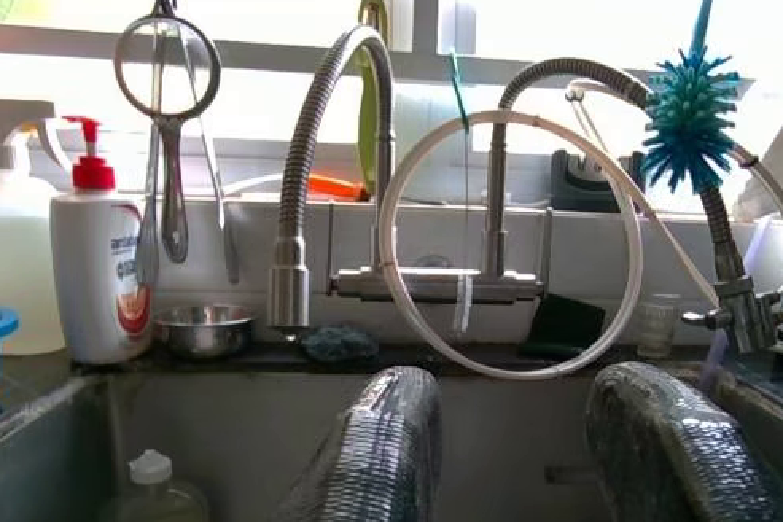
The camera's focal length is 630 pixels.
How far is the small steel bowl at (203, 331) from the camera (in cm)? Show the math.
Physical size ≈ 8.0 cm
Endpoints: (156, 331), (250, 331)
Size in the image = 250 - 156 = 94 px
Depth = focal length · physical size / size in the image = 630 · 8.0 / 94 = 53.6 cm
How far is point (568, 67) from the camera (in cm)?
48.7
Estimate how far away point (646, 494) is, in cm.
7.7
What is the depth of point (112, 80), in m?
0.539
